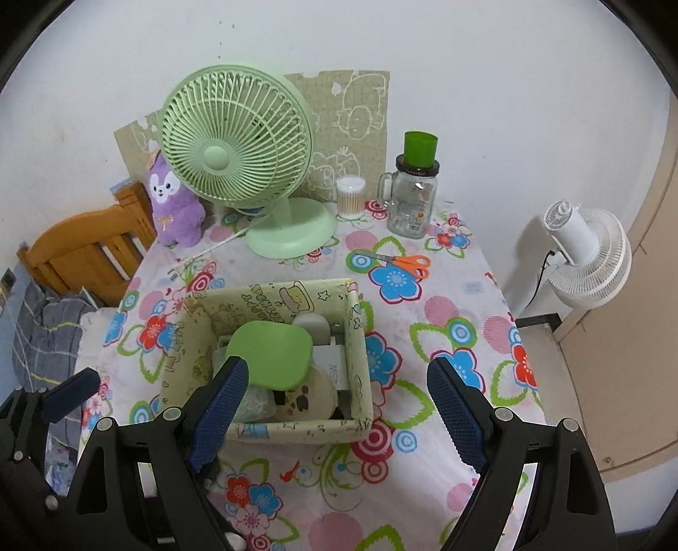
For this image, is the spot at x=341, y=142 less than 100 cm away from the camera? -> yes
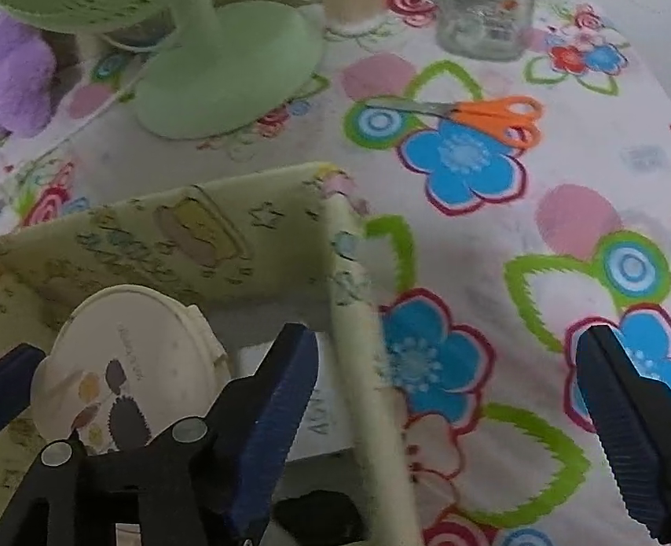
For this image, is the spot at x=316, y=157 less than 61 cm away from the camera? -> yes
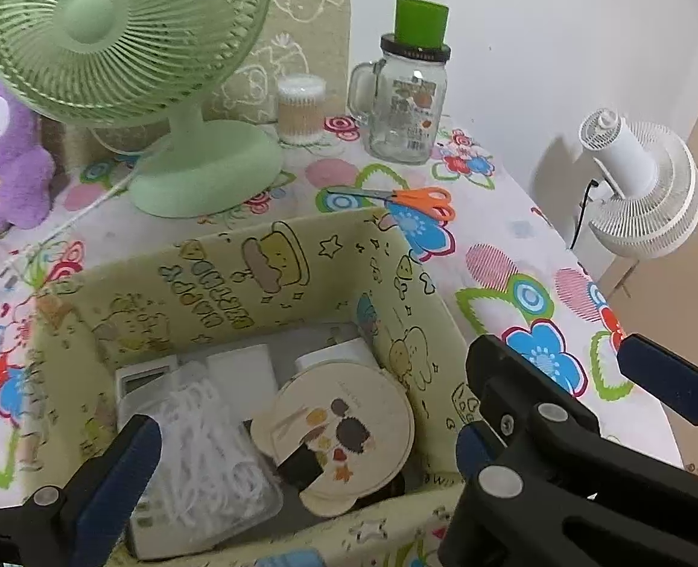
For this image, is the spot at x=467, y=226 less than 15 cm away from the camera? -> no
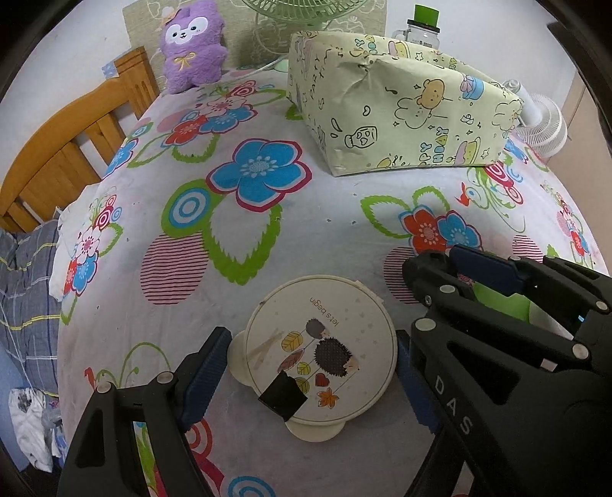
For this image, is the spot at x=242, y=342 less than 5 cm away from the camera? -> no
